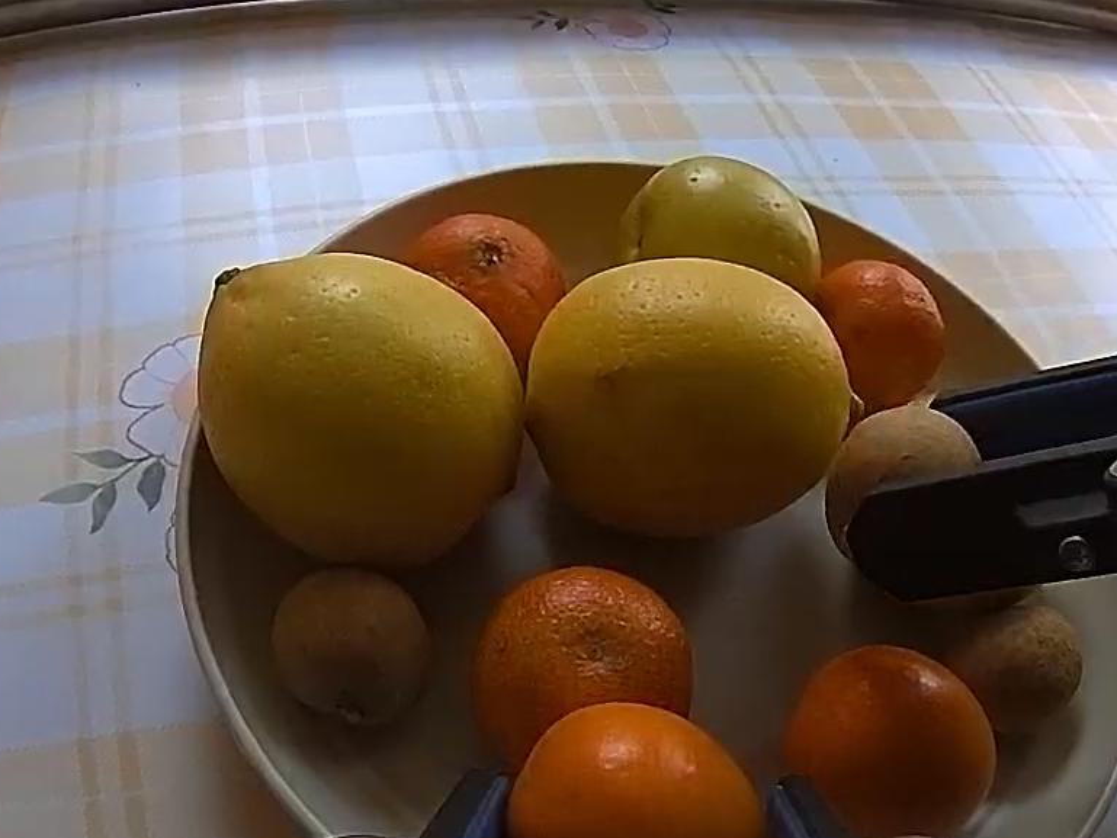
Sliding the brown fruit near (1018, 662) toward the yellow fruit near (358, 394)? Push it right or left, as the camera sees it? left
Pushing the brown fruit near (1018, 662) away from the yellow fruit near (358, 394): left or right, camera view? right
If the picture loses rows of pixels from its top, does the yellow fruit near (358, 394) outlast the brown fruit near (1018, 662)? no
